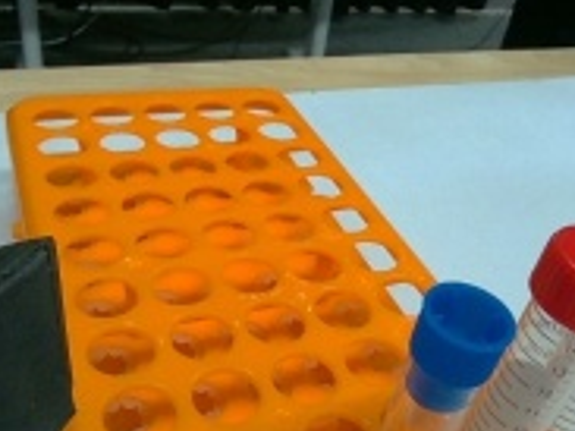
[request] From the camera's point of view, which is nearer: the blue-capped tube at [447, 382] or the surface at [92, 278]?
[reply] the blue-capped tube at [447, 382]
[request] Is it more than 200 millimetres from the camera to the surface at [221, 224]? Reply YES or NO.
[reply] YES
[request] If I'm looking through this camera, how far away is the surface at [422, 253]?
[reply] 326 millimetres
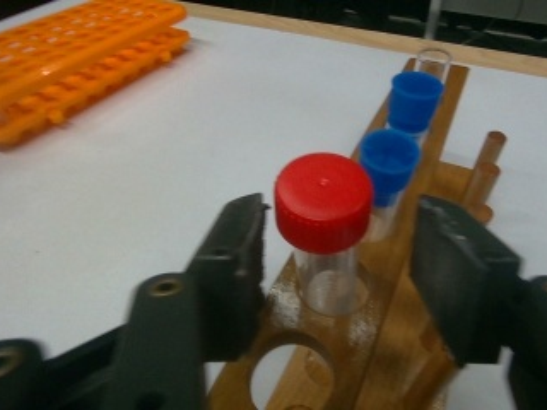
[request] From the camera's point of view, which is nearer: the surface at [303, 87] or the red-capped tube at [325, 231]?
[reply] the red-capped tube at [325, 231]
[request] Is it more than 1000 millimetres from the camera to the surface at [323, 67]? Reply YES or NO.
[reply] NO
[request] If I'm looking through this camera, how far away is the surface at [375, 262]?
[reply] 116 millimetres
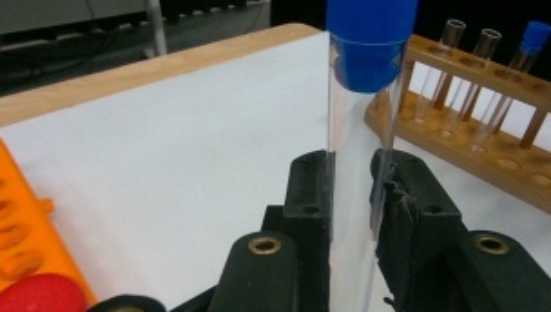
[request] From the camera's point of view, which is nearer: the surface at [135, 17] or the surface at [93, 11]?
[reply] the surface at [93, 11]
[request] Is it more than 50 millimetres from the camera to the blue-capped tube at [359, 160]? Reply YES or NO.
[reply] YES
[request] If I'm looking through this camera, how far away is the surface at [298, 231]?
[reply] 76 millimetres
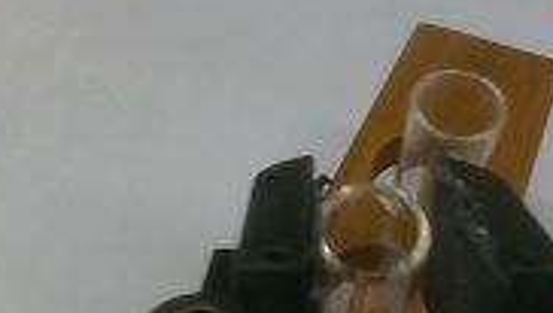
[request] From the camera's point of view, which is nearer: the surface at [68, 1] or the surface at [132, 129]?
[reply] the surface at [132, 129]
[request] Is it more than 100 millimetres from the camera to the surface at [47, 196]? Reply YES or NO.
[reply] YES
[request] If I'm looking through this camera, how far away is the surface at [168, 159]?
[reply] 242 millimetres
